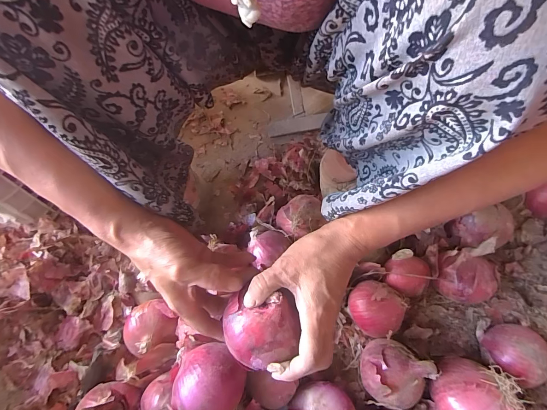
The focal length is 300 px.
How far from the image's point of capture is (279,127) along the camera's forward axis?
0.648 metres

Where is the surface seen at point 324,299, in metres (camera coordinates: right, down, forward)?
(0.045, 0.085, 0.262)

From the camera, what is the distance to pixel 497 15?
4.72 inches

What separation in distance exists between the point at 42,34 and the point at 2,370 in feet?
1.689

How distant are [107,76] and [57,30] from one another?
37 mm

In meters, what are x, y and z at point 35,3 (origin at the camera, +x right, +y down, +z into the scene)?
(-0.127, -0.107, 0.161)

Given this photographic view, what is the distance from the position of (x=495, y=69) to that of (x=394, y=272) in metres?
0.358

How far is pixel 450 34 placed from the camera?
131mm

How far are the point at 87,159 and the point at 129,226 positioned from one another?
0.219 ft

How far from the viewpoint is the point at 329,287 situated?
0.265 meters

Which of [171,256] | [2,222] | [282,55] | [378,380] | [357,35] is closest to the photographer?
[357,35]

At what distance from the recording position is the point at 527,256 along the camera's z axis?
18.49 inches

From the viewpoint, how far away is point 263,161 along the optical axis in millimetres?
602

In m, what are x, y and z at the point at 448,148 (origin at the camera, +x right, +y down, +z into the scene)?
(0.112, -0.036, 0.192)

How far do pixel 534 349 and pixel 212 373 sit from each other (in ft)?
1.294

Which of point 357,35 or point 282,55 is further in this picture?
point 282,55

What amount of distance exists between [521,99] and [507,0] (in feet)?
0.136

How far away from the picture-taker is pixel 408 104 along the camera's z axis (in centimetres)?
18.2

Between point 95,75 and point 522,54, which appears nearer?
point 522,54

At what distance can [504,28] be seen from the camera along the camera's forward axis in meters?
0.121

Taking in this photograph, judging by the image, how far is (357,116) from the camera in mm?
243

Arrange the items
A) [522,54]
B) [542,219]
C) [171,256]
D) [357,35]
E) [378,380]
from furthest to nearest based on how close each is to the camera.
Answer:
1. [542,219]
2. [378,380]
3. [171,256]
4. [357,35]
5. [522,54]

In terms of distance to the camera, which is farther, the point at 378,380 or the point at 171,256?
the point at 378,380
